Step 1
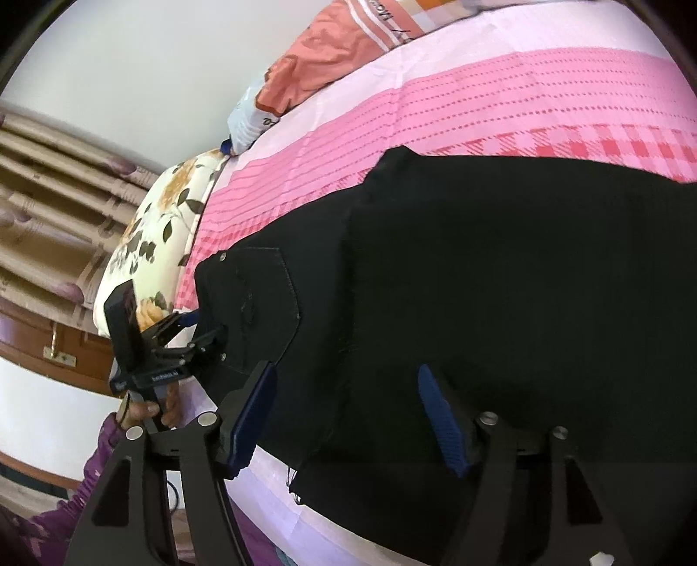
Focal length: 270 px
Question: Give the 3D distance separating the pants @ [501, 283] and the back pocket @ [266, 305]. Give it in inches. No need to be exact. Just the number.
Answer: 7

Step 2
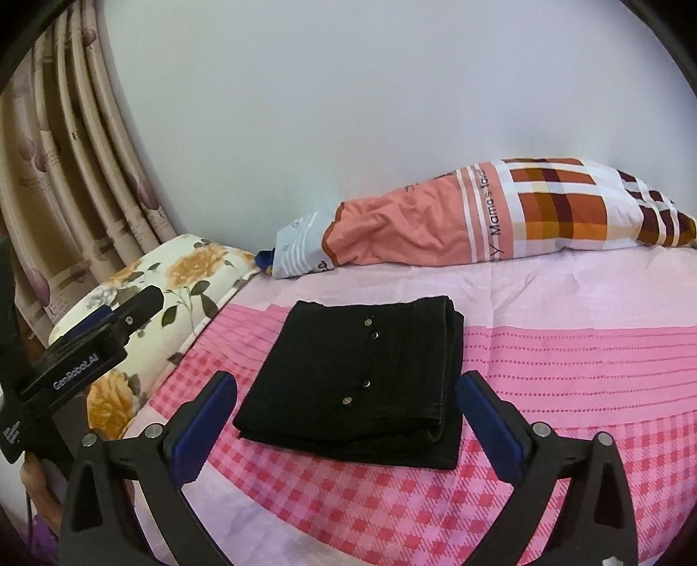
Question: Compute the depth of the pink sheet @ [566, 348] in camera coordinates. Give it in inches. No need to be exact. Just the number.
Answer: 9

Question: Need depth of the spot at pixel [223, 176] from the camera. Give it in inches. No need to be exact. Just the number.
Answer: 28

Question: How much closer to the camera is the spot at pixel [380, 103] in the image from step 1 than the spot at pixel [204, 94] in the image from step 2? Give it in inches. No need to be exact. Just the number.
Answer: 11

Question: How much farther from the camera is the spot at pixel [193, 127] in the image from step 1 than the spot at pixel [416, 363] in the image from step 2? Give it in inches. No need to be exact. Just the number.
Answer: 16

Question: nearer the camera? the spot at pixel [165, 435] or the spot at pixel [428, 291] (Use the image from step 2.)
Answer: spot at pixel [165, 435]

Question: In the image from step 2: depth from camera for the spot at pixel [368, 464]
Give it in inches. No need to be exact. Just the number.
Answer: 9

